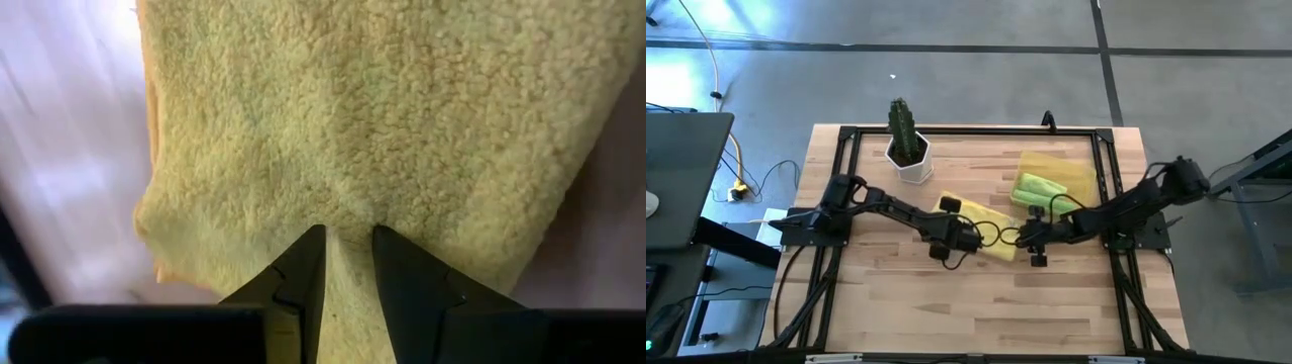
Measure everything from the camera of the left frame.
Tell me how far into the scene the yellow towel at [347, 234] sits, measured from the camera.
=> 113 millimetres.
